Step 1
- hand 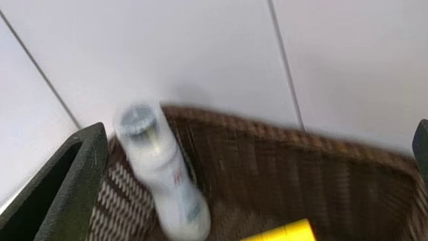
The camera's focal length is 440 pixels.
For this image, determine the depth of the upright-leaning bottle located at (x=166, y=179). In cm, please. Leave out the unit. 36.1
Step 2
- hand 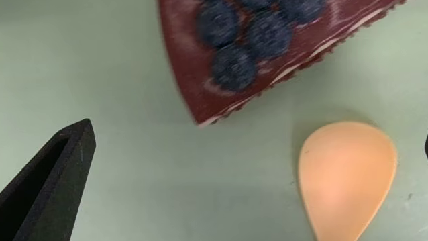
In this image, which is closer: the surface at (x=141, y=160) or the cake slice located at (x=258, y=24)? cake slice located at (x=258, y=24)
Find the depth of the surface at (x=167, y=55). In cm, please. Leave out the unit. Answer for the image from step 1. 41.5
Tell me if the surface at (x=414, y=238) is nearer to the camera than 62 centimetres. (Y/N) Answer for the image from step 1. Y
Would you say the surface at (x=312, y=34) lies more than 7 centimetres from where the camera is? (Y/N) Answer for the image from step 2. Y
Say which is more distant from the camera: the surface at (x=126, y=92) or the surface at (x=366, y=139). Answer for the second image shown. surface at (x=126, y=92)
